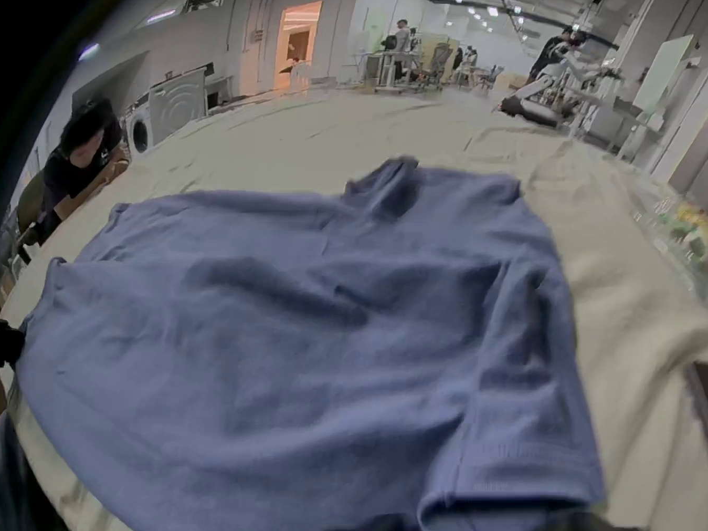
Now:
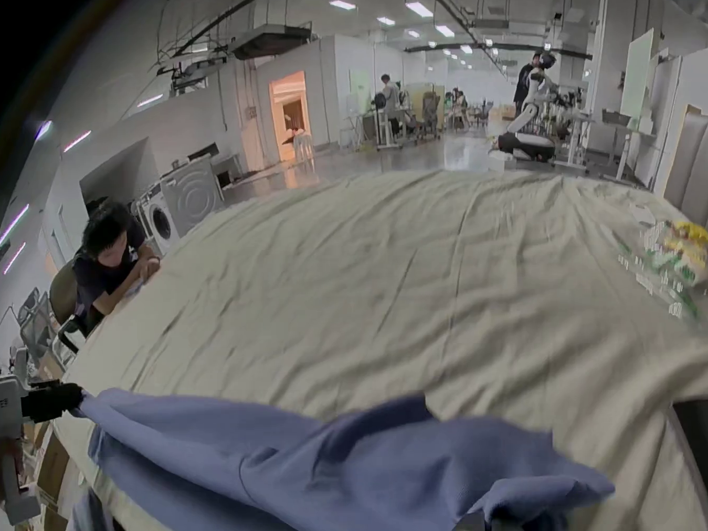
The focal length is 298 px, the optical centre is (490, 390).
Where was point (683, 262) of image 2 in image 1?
[695, 235]
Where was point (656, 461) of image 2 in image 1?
[678, 418]
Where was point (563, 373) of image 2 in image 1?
[582, 302]
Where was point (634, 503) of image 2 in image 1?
[661, 462]
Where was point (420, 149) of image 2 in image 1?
[419, 96]
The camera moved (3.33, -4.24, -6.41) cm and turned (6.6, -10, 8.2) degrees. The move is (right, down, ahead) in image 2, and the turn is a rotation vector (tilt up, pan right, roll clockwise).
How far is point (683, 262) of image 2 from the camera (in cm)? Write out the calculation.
Same point in image 1: (695, 235)
Lens distortion: too large to triangulate
Estimated depth ≈ 37.6 cm
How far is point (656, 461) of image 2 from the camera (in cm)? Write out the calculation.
Same point in image 1: (678, 418)
Lens distortion: too large to triangulate
Estimated depth ≈ 23.0 cm
